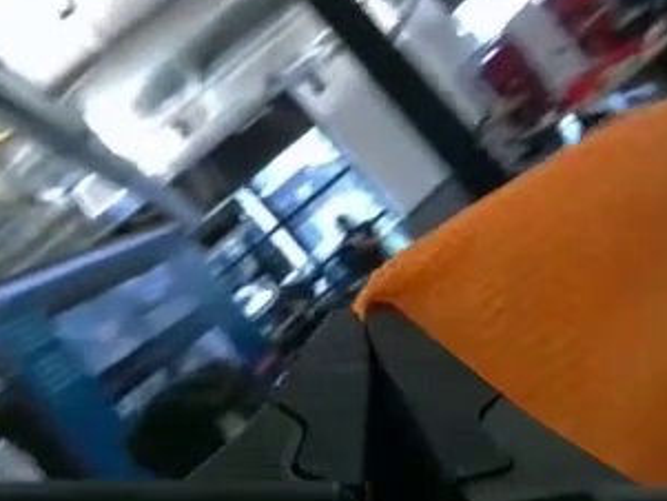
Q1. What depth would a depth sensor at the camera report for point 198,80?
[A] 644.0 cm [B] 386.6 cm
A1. B

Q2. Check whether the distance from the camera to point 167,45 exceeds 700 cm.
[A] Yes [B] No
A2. B

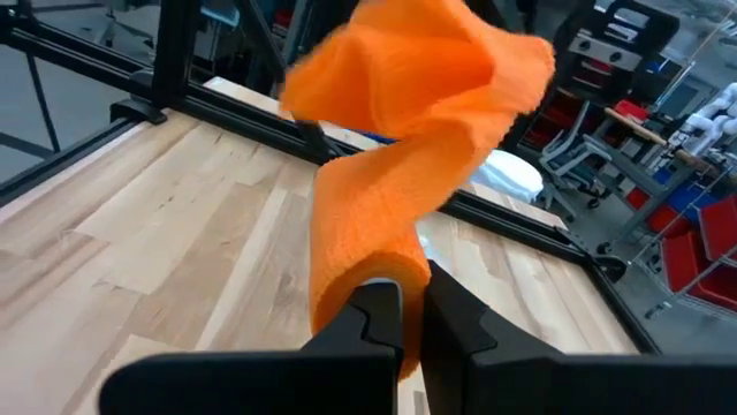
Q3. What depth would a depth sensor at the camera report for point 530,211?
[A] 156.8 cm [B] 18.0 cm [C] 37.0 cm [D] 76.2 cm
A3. D

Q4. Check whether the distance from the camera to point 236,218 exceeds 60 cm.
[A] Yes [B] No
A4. B

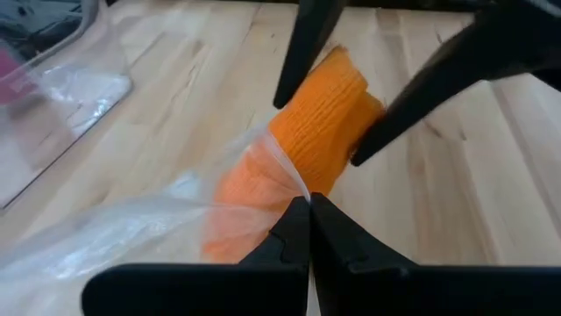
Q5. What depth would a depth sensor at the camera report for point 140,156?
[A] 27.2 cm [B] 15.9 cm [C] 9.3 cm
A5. A

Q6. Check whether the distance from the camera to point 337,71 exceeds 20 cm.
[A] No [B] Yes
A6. A

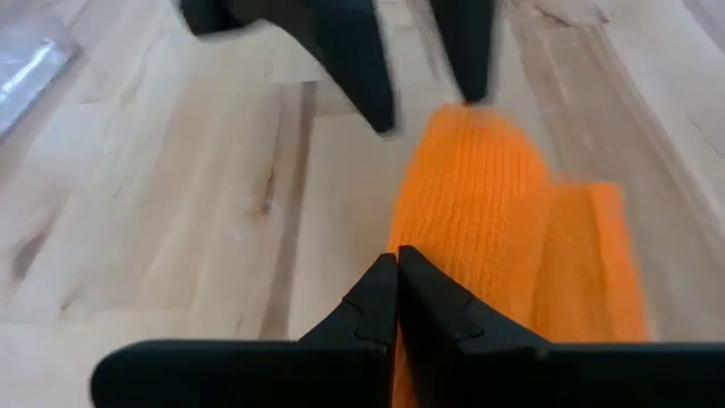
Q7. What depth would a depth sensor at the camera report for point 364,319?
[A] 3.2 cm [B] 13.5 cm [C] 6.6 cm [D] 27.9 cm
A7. C

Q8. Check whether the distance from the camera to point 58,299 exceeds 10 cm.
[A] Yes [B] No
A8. A

